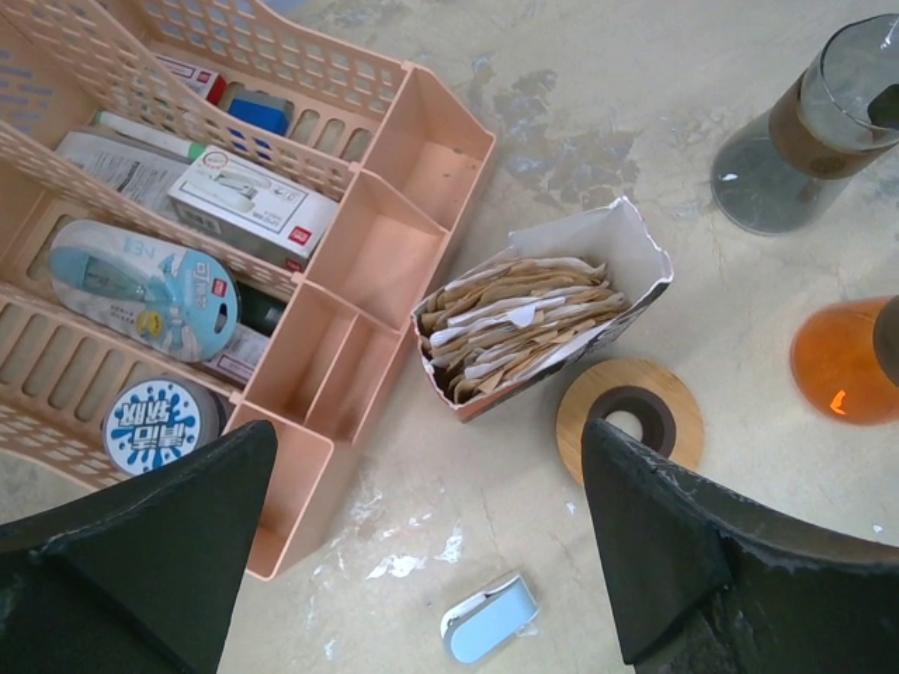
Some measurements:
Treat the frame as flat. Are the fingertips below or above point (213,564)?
above
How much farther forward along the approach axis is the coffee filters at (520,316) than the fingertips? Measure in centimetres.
11.3
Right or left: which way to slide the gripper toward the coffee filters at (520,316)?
right
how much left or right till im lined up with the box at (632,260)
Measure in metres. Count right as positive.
0.113
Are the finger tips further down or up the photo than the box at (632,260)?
down
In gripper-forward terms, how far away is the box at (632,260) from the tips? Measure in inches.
6.7
